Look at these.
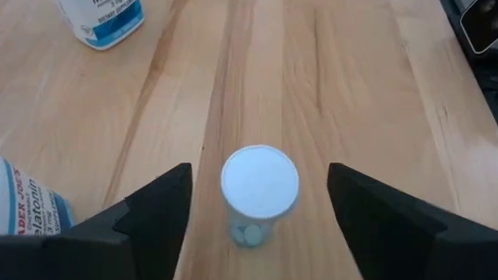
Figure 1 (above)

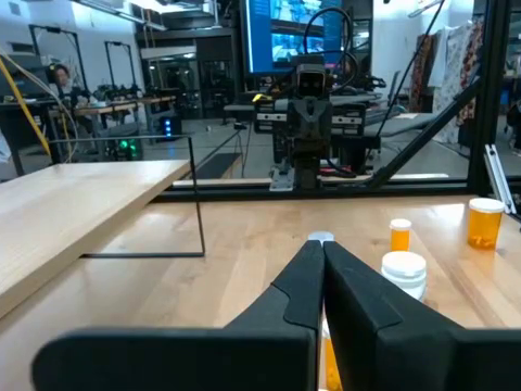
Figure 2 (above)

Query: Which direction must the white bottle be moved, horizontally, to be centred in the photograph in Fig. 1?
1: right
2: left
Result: 1: right
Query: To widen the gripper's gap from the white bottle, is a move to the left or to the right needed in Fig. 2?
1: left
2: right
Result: 1: left
